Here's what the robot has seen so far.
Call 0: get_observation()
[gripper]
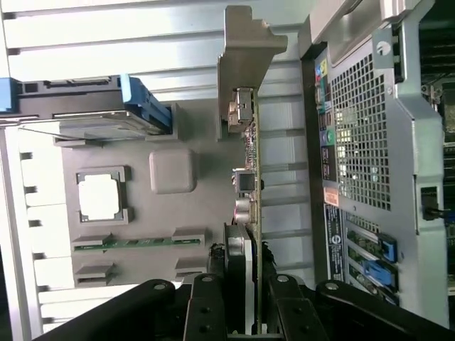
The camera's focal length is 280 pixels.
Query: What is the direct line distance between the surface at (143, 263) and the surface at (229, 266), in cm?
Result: 23.6 cm.
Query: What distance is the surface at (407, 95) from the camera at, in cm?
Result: 17.4 cm.
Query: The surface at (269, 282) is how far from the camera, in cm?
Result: 10.8 cm.
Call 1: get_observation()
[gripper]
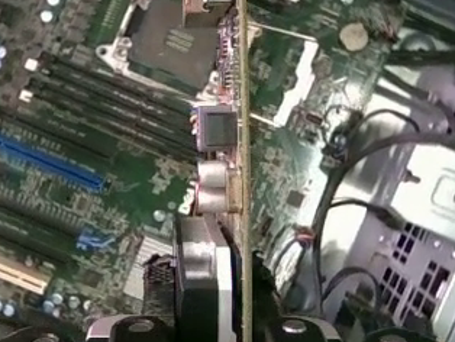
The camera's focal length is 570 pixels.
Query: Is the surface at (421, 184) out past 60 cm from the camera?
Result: Nope.
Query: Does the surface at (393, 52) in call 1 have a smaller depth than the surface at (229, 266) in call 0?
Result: Nope.
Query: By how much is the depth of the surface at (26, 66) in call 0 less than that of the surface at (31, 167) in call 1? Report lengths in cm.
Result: 7.6 cm.
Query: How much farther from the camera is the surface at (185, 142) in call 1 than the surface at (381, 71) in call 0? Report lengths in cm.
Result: 22.0 cm.
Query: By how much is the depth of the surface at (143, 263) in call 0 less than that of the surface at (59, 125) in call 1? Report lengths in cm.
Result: 7.3 cm.
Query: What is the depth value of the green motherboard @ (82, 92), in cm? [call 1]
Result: 39.5 cm.
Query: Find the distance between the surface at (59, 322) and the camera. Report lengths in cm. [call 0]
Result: 34.2 cm.
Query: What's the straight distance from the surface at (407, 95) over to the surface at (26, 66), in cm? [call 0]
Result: 38.8 cm.
